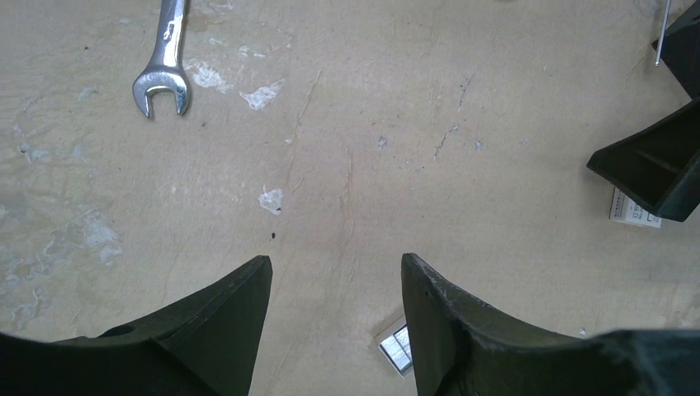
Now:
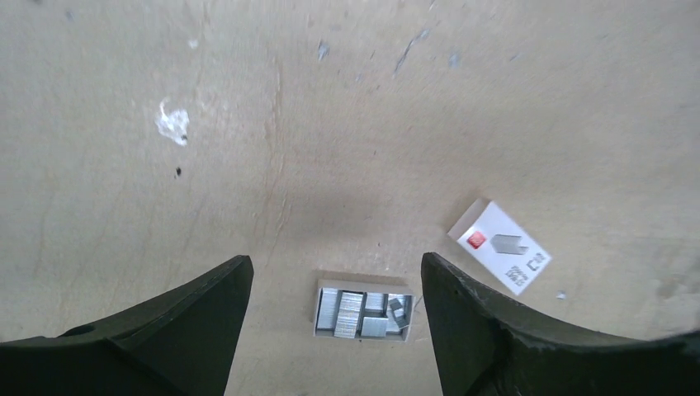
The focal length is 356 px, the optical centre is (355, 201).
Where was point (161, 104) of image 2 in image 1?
[263, 184]
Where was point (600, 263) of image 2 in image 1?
[611, 302]
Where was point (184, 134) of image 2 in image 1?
[279, 207]
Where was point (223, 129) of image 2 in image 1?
[308, 201]
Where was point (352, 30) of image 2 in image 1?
[403, 127]
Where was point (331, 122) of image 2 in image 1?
[389, 194]
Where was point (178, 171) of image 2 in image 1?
[273, 235]
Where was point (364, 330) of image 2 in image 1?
hidden
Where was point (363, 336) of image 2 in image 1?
hidden
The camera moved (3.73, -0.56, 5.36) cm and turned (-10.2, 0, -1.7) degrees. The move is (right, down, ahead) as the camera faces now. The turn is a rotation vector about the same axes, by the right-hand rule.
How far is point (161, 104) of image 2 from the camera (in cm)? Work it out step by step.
Match in image 1: (263, 184)
Lens distortion: small
Without the rotation = (263, 184) rotated by (10.2, 0, 1.7) degrees = (262, 116)
Shift in x = 262 - 161 = 101 px
Pixels from centre = 262 - 355 = -93 px
Depth = (focal length * move right - pixels from centre * move ahead) / shift = (356 * 3.73 - (-93) * 5.36) / 101 = (1327.88 - (-498.48)) / 101 = 1826.36 / 101 = 18.1 cm
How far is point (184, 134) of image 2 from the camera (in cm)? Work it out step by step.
Match in image 1: (279, 207)
Lens distortion: small
Without the rotation = (279, 207) rotated by (10.2, 0, 1.7) degrees = (279, 141)
Shift in x = 279 - 184 = 95 px
Pixels from centre = 279 - 355 = -76 px
Depth = (focal length * move right - pixels from centre * move ahead) / shift = (356 * 3.73 - (-76) * 5.36) / 95 = (1327.88 - (-407.36)) / 95 = 1735.24 / 95 = 18.3 cm
